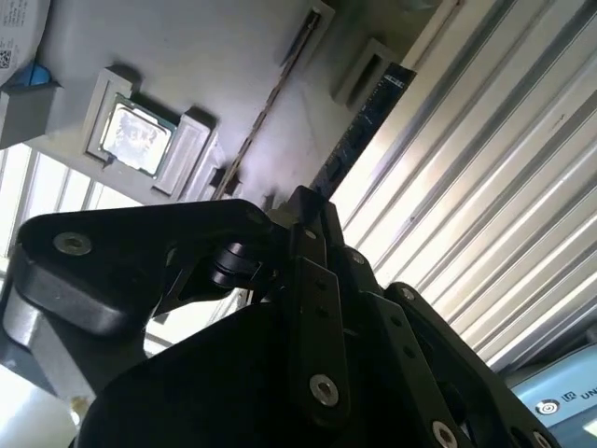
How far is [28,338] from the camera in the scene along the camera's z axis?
68 mm

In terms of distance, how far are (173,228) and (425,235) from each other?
20.3 cm

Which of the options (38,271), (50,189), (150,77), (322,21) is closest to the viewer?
(38,271)

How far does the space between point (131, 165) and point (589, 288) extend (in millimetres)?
329

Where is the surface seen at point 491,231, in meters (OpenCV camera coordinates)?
(0.132, 0.005, 0.251)

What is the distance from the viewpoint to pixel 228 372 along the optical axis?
67 mm

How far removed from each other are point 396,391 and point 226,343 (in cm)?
3.4

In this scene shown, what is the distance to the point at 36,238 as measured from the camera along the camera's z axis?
0.069 metres

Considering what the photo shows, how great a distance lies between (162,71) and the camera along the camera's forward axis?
0.203 meters

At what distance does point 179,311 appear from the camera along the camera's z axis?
294mm

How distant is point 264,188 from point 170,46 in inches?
3.69

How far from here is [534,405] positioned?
283 mm

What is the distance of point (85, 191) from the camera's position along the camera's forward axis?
0.813 feet

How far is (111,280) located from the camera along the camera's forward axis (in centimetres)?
6.9

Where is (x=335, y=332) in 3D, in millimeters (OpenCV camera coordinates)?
(8, 23, 77)

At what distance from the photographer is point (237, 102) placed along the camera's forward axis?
0.208 metres

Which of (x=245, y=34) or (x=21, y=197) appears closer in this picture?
(x=245, y=34)

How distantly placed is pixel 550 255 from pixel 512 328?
0.069 m

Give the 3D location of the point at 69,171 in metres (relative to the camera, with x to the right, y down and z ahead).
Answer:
(-0.151, -0.034, 0.242)

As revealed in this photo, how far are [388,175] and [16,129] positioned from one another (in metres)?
0.211

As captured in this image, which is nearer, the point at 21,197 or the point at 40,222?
the point at 40,222

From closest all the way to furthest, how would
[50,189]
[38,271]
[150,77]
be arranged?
[38,271]
[150,77]
[50,189]
